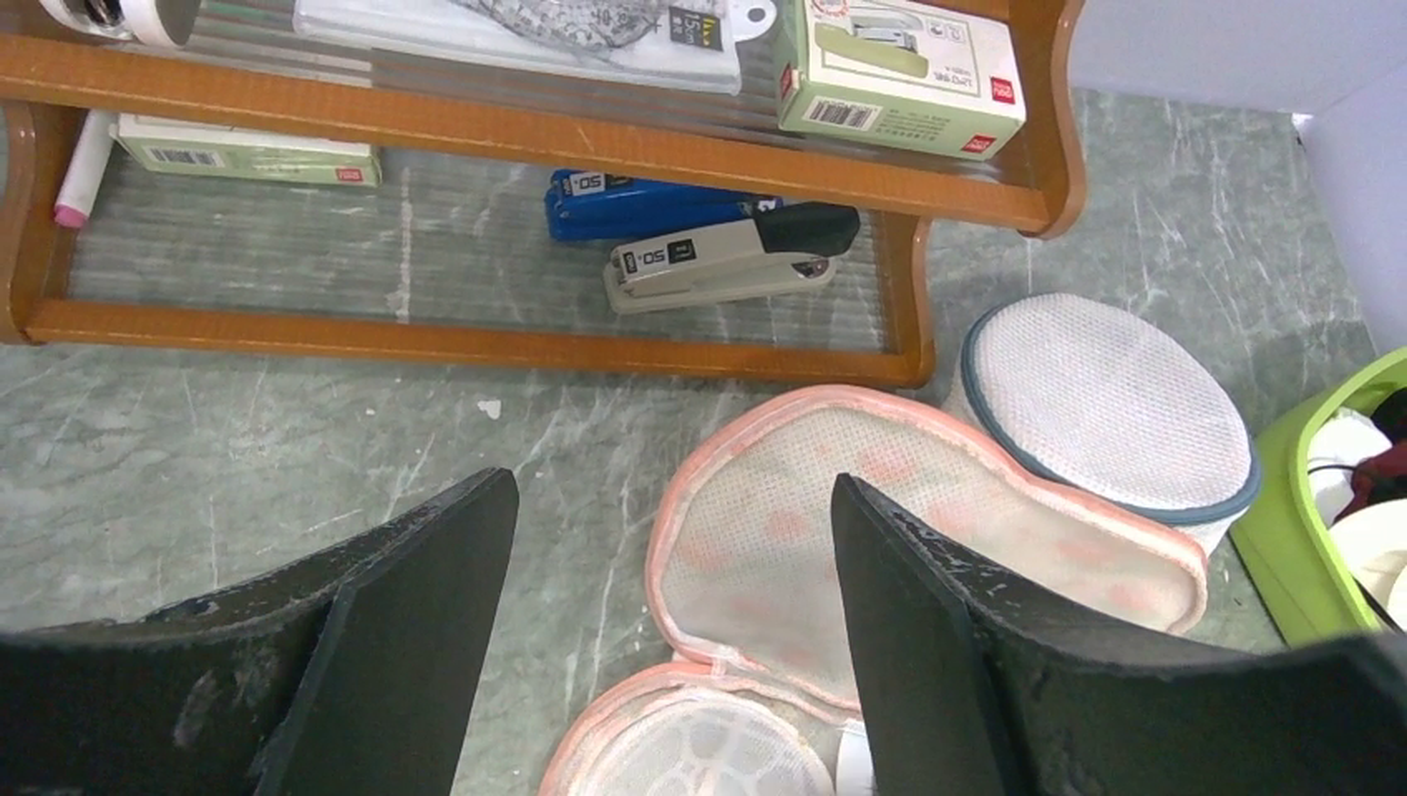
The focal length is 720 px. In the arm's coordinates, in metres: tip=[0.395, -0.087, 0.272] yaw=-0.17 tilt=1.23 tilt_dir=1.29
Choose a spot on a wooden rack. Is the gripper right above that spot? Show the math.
Wooden rack: at (457, 108)
Going straight down, the gripper lands at: (556, 582)
Error right in the picture ≈ -0.064 m
Error up in the picture ≈ 0.162 m
Picture right, in the arm's axes = (cos(yaw), sin(yaw)) = (cos(-0.17), sin(-0.17)) = (0.986, -0.169)
Picture up, in the arm's axes = (-sin(yaw), cos(yaw)) = (0.169, 0.986)
Move = error right × picture right + error up × picture up = -0.064 × (0.986, -0.169) + 0.162 × (0.169, 0.986) = (-0.036, 0.171) m
New position = tip + move = (0.395, -0.087) + (-0.036, 0.171) = (0.359, 0.084) m
Length of the move = √((-0.036)² + 0.171²) = 0.175 m
Lined up (within 0.02 m)? 0.175 ≥ 0.02, so no
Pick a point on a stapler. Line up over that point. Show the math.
Stapler: at (754, 257)
Going straight down, the gripper lands at: (556, 582)
Error right in the picture ≈ 0.093 m
Error up in the picture ≈ 0.179 m
Picture right, in the arm's axes = (cos(yaw), sin(yaw)) = (cos(-0.17), sin(-0.17)) = (0.986, -0.169)
Picture up, in the arm's axes = (-sin(yaw), cos(yaw)) = (0.169, 0.986)
Move = error right × picture right + error up × picture up = 0.093 × (0.986, -0.169) + 0.179 × (0.169, 0.986) = (0.122, 0.161) m
New position = tip + move = (0.395, -0.087) + (0.122, 0.161) = (0.517, 0.074) m
Length of the move = √(0.122² + 0.161²) = 0.202 m
Lined up already (within 0.02 m)? 0.202 ≥ 0.02, so no
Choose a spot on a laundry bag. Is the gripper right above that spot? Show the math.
Laundry bag: at (1082, 388)
Going straight down, the gripper lands at: (556, 582)
Error right in the picture ≈ 0.275 m
Error up in the picture ≈ 0.106 m
Picture right, in the arm's axes = (cos(yaw), sin(yaw)) = (cos(-0.17), sin(-0.17)) = (0.986, -0.169)
Picture up, in the arm's axes = (-sin(yaw), cos(yaw)) = (0.169, 0.986)
Move = error right × picture right + error up × picture up = 0.275 × (0.986, -0.169) + 0.106 × (0.169, 0.986) = (0.289, 0.058) m
New position = tip + move = (0.395, -0.087) + (0.289, 0.058) = (0.684, -0.029) m
Length of the move = √(0.289² + 0.058²) = 0.295 m
Lined up (within 0.02 m)? 0.295 ≥ 0.02, so no
